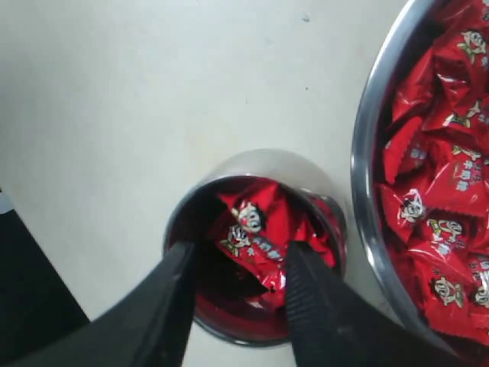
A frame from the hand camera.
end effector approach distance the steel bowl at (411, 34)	0.059 m
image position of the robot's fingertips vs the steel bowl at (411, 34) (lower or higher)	lower
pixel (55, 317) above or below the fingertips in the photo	below
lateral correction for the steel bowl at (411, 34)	right
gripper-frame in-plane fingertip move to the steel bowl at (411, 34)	right by 0.069 m, up by 0.069 m
